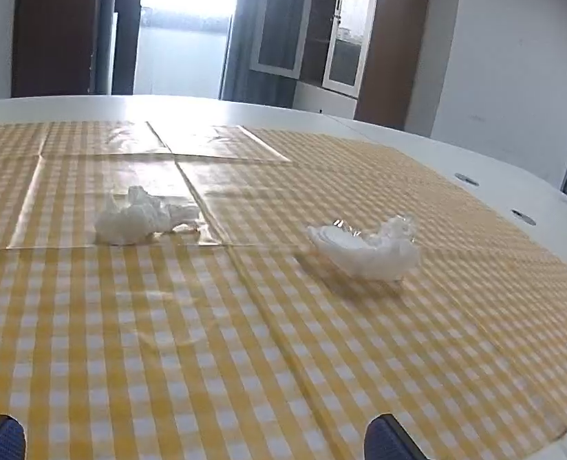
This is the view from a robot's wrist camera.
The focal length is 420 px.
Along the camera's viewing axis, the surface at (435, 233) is fifty-five centimetres out.
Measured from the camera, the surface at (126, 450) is seventeen centimetres away.
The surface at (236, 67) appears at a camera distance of three hundred thirty-seven centimetres.
